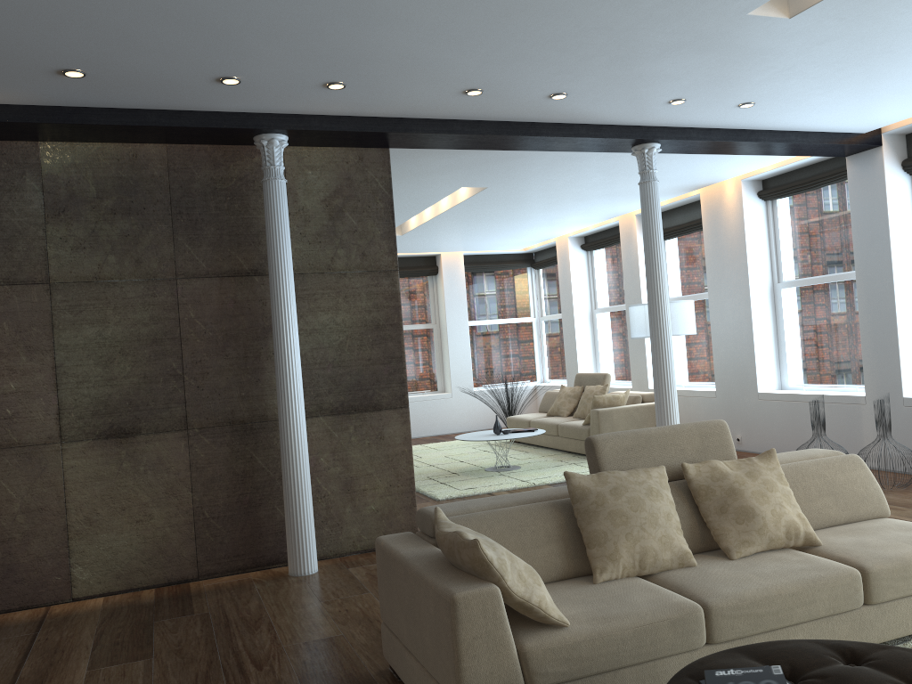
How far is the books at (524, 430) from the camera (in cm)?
897.7
